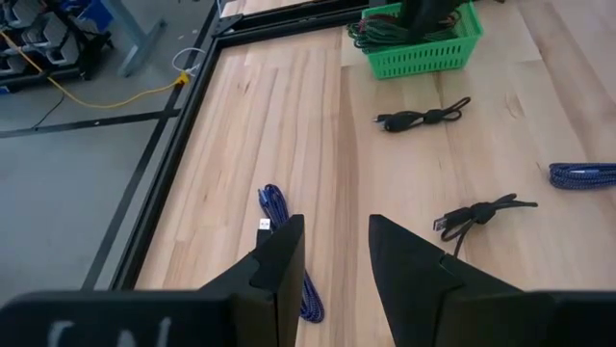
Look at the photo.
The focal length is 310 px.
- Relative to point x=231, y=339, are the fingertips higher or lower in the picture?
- higher
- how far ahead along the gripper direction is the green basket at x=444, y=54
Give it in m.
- roughly 0.357 m
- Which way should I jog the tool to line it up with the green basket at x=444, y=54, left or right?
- right
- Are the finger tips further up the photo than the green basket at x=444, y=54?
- no
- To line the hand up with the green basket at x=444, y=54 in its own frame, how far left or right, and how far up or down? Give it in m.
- right: 0.170 m, up: 0.067 m
